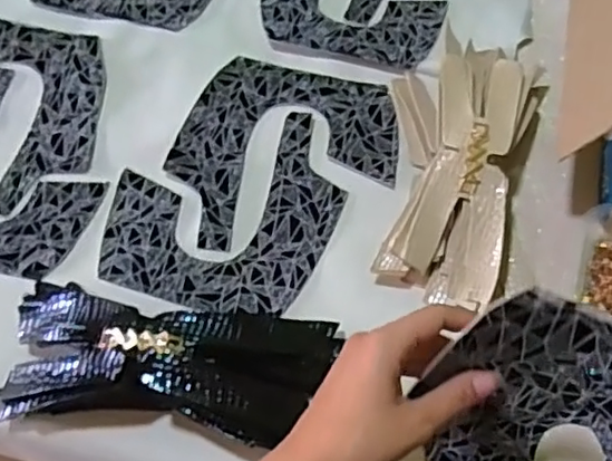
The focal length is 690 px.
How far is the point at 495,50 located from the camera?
0.612m

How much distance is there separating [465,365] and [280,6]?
0.411 meters

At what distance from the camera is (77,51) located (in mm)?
643

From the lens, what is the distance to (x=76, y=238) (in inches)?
23.06

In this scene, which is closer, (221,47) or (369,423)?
(369,423)

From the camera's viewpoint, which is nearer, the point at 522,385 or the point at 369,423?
the point at 369,423

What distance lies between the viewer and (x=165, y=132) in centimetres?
60.1

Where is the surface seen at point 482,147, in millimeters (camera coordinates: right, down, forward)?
(138, -65, 528)

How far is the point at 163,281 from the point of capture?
56.1cm

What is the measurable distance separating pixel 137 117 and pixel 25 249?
0.472ft

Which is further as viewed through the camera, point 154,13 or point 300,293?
point 154,13

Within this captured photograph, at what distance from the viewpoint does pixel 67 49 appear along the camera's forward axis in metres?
0.645

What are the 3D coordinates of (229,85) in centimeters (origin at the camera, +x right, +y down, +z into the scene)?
(-6.8, -12.9, 61.5)

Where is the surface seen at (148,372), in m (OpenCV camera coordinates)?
(-0.104, 0.094, 0.472)

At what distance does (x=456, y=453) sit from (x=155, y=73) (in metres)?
0.411

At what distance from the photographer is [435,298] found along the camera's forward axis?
0.545m

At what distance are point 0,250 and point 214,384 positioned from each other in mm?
236

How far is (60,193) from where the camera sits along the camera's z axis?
23.73 inches

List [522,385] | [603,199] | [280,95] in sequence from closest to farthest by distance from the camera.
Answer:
[522,385] → [603,199] → [280,95]

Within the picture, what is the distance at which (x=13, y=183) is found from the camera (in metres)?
0.608

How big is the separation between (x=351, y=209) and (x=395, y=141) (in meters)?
0.073

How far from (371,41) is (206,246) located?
245 mm

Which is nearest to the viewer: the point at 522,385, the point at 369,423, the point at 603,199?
the point at 369,423
